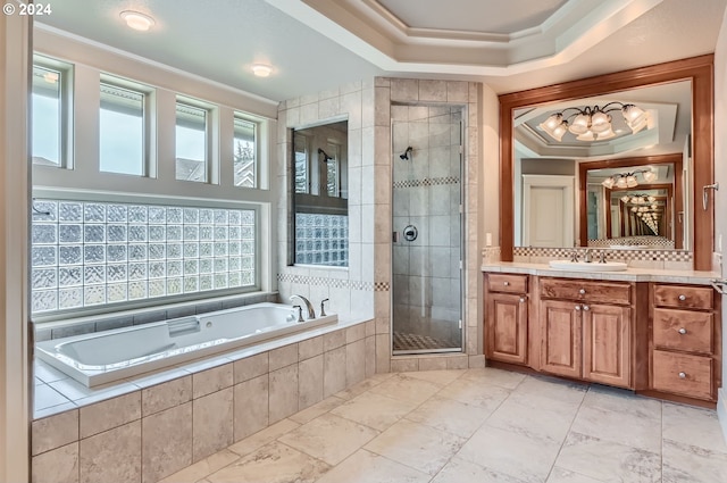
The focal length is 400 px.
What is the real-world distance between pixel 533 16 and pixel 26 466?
3.49 m

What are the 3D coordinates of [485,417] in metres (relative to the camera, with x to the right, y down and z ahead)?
(0.74, 1.07, 2.43)

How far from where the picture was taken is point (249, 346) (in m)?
2.42

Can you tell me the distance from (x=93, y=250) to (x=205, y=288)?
0.92 m

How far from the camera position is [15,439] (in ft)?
4.79

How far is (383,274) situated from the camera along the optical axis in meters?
3.24

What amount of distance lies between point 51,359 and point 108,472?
0.73 m

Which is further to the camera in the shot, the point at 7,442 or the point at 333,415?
the point at 333,415

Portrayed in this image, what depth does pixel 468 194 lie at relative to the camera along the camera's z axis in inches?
131

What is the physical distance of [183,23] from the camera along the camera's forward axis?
7.88 feet

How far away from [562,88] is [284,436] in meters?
3.30

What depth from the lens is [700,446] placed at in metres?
2.10

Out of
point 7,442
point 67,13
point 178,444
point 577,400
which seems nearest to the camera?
point 7,442

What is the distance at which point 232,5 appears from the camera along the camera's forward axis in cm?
222

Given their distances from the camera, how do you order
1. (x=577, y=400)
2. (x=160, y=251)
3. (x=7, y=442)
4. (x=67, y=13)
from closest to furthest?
1. (x=7, y=442)
2. (x=67, y=13)
3. (x=577, y=400)
4. (x=160, y=251)

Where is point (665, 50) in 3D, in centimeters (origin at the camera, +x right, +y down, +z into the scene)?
(203, -128, 270)

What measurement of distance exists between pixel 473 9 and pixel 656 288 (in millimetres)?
2158

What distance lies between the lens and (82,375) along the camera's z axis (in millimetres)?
1811

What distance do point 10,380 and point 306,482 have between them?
123cm

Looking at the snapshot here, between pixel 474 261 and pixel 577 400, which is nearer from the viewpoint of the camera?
pixel 577 400

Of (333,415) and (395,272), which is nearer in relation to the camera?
(333,415)

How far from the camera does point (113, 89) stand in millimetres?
2865

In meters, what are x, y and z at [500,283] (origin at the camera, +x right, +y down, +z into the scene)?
(1.11, 0.34, 3.25)
